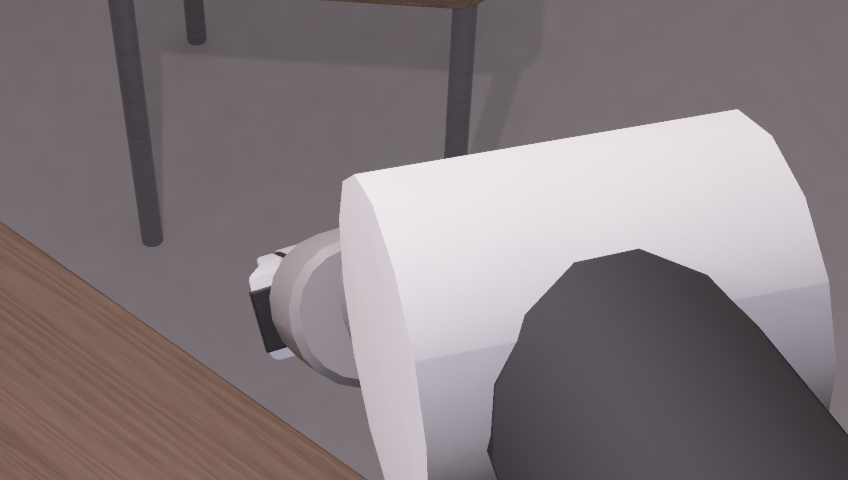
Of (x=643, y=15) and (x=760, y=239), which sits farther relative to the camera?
(x=643, y=15)

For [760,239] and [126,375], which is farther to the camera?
[126,375]

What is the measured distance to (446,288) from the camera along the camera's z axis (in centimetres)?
34.3

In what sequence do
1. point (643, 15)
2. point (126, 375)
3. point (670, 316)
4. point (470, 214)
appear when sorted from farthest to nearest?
point (643, 15)
point (126, 375)
point (470, 214)
point (670, 316)

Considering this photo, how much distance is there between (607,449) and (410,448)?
68mm

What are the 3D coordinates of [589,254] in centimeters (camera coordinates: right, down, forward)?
(3.3, 0.3, 34.9)

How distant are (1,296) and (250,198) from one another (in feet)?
4.104

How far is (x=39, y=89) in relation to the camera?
2.382 metres

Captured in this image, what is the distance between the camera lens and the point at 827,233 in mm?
2249

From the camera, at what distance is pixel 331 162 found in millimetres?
2307

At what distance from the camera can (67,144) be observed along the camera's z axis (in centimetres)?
231.5

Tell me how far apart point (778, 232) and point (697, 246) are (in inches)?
0.70

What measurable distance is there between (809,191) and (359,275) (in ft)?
6.505

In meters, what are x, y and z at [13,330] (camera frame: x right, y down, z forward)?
(-0.236, 0.052, 0.996)

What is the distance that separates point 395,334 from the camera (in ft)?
1.163

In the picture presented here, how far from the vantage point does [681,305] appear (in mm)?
331

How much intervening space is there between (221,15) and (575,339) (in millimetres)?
2215

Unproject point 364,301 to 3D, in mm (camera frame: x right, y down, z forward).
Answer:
(-13, 14, 387)

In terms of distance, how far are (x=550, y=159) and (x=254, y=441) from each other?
1.993ft

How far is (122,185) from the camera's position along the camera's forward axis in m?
2.268

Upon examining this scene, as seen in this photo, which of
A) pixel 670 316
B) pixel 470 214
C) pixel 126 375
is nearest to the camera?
pixel 670 316

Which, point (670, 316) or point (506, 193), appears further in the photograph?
point (506, 193)

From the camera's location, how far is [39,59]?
7.946 ft
